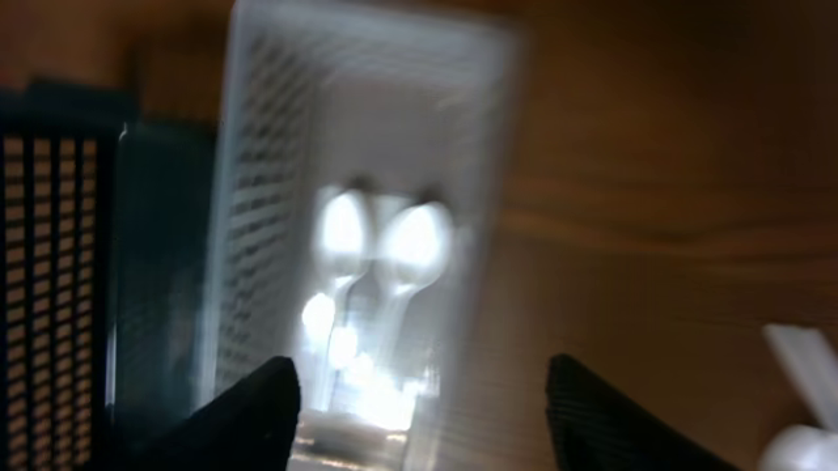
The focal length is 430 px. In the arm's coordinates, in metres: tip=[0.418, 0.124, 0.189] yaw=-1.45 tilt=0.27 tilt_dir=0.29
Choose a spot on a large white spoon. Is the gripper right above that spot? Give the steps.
Large white spoon: pixel (414, 247)
Spot straight below the gripper: (430, 240)
Gap right in the image ≈ -0.011 m
Gap up in the image ≈ -0.006 m
Image right, in the arm's axes = (cos(yaw), sin(yaw)) = (cos(-1.45), sin(-1.45)) = (0.121, -0.993)
Image up, in the arm's axes = (-sin(yaw), cos(yaw)) = (0.993, 0.121)
Move = gap right × image right + gap up × image up = -0.011 × (0.121, -0.993) + (-0.006) × (0.993, 0.121) = (-0.007, 0.010) m
Goal = tip + move = (0.418, 0.124) + (-0.007, 0.010) = (0.411, 0.134) m
Length of the move = √((-0.007)² + 0.010²) = 0.012 m
Lined up (within 0.02 m)? 0.012 < 0.02, so yes
